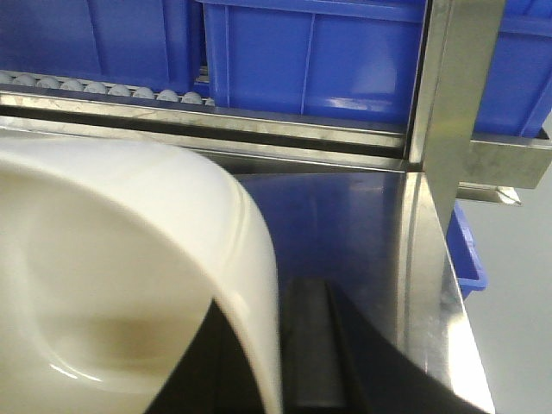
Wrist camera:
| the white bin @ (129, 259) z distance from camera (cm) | 15.1 |
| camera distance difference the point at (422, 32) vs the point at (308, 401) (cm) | 37.4 |
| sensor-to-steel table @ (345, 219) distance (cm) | 45.4 |
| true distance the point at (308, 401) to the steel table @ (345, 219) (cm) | 38.6 |
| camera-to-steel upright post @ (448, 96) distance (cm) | 45.3 |
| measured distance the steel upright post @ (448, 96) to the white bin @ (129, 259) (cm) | 40.3 |
